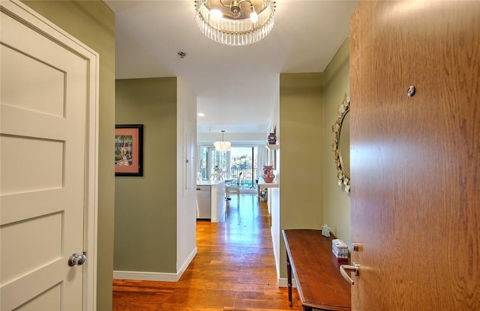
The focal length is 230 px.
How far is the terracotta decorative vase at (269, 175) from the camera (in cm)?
301.0
